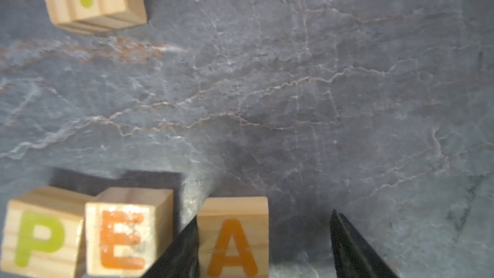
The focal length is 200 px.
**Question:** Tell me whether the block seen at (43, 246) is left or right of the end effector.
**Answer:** left

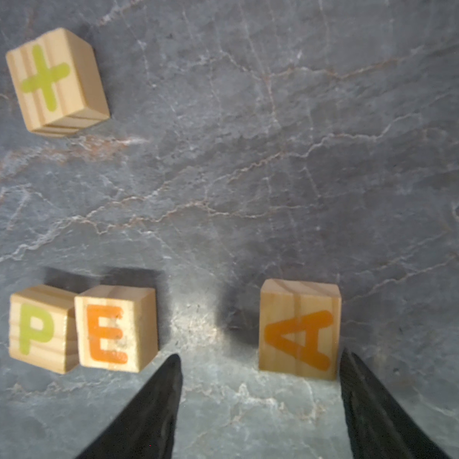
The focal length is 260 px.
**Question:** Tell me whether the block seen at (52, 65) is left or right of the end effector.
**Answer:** left

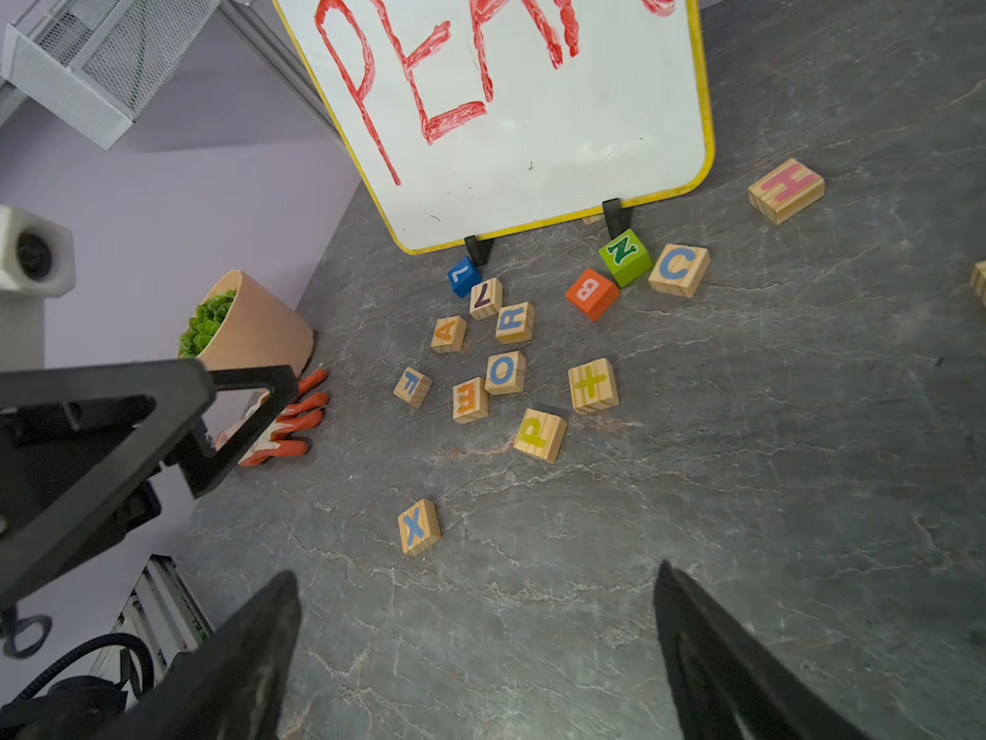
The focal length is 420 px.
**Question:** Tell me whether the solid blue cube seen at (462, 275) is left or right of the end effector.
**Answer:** left

